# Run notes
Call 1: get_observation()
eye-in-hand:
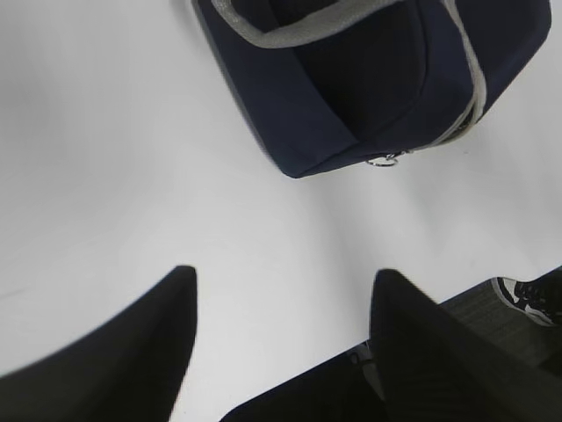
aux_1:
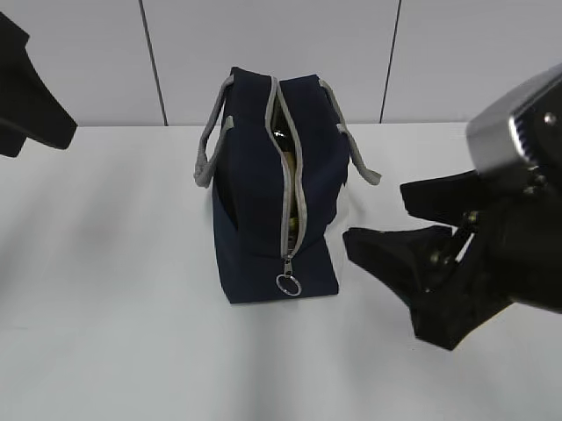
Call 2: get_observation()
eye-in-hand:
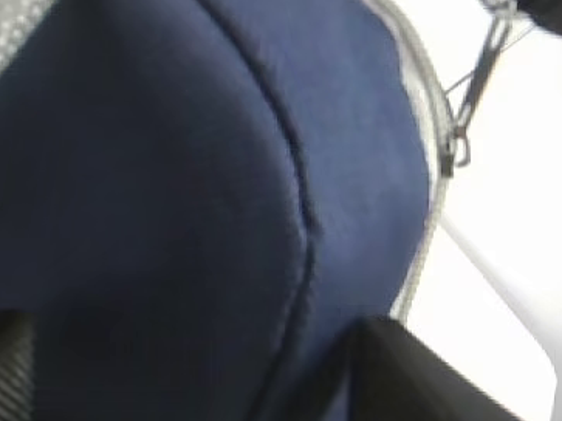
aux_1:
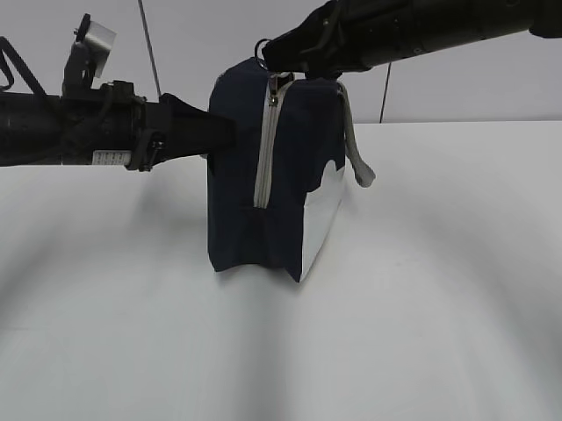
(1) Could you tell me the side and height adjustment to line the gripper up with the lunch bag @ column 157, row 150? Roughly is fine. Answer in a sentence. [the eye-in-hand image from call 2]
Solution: I'd say 6 millimeters to the left and 38 millimeters up.
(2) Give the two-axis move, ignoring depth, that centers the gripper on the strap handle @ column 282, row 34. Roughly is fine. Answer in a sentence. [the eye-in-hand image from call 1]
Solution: 3 millimeters to the left and 70 millimeters up should do it.
